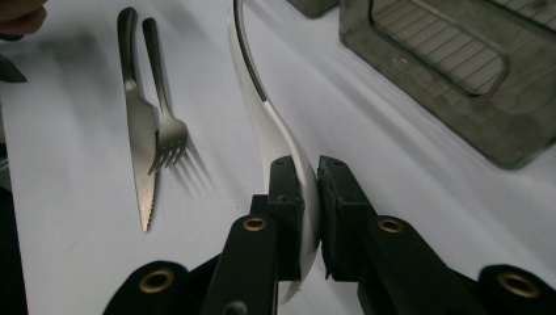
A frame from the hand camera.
What's the z-distance of pixel (456, 189) from the camera?
=> 15.3 centimetres
How far does the camera sit from pixel (142, 80)?
=> 23.4 centimetres
How far are the white curved ceramic spoon seen at (276, 131) and pixel (456, 189) from each other?
=> 11.0 centimetres
Report the depth value at the white curved ceramic spoon seen at (276, 131).
=> 11.0 centimetres
Need depth of pixel (172, 166) from the camera.
=> 19.2 centimetres
Work out how far pixel (450, 99) is from the camera's viewpoint.
=> 15.5 centimetres
